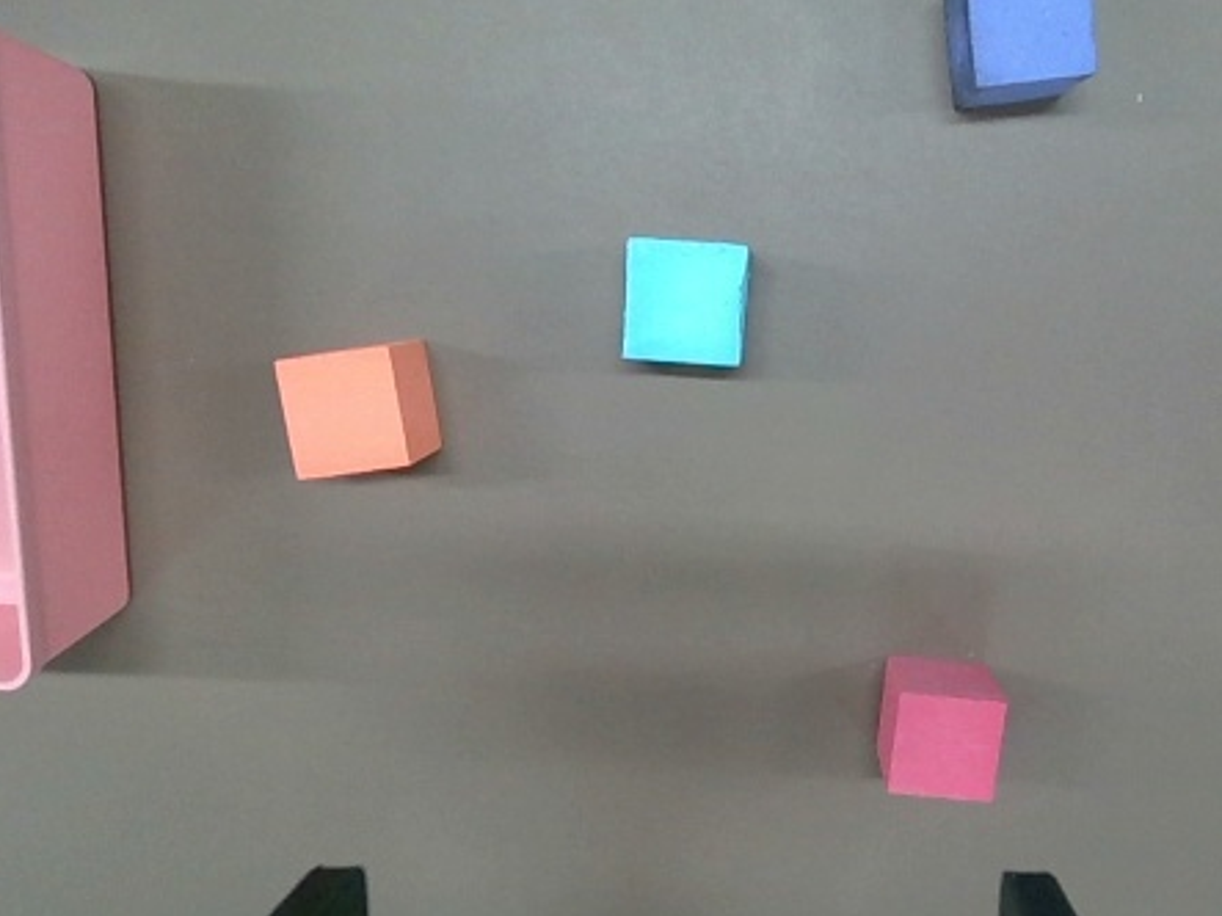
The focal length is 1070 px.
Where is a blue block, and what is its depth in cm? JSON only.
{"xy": [1019, 17], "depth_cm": 50.5}
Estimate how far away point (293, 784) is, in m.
0.644
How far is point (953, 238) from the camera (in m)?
0.584
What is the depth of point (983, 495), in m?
0.611
